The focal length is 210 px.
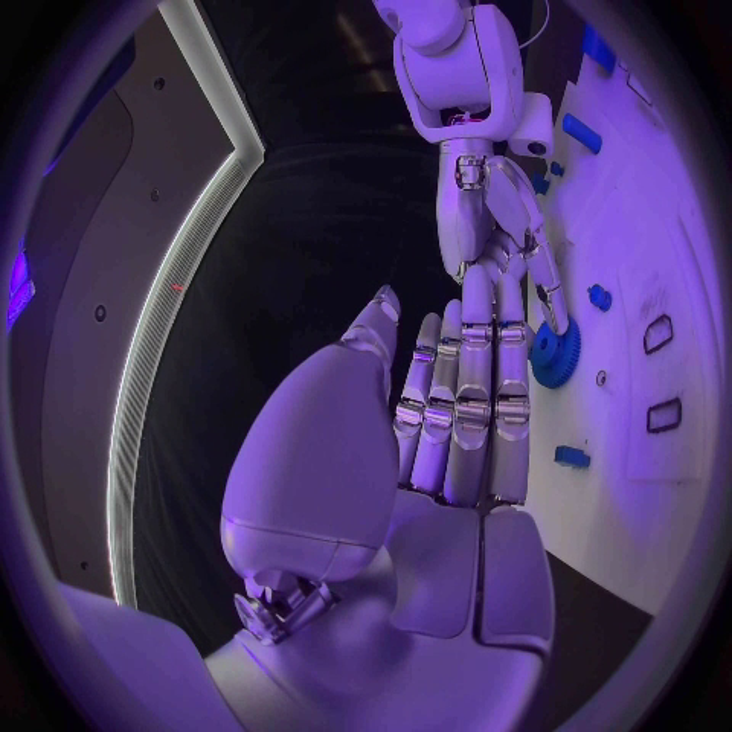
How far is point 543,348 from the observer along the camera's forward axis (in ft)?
0.565

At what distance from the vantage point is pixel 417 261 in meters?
0.631

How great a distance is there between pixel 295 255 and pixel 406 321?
0.484m

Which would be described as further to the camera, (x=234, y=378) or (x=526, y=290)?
(x=234, y=378)

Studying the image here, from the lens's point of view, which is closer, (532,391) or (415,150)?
(532,391)

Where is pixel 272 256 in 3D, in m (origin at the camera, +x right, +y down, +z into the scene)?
(-0.410, -0.363, 0.764)

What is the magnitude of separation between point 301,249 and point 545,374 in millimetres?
813

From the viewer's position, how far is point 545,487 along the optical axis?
0.142 m

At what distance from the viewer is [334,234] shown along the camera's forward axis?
717 mm

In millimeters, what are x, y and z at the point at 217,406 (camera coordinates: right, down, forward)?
(-606, 128, 682)

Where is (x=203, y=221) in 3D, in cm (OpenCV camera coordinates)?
(-97.2, -67.1, 85.9)

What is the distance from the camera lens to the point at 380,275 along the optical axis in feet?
2.113

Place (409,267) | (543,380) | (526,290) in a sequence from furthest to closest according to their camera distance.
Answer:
(409,267) > (526,290) > (543,380)

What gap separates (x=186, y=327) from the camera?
81.9cm

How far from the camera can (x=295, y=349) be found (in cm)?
65.4

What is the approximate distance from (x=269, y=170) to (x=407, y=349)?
1.206 meters

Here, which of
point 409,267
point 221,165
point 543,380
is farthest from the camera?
point 221,165

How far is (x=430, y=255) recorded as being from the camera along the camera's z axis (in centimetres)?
62.6

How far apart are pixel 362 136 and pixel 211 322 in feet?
3.474

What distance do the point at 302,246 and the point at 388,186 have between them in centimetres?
39.4

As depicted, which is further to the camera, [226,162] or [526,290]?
[226,162]

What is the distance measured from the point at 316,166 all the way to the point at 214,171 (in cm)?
67.2

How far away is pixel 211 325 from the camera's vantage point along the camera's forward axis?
774mm
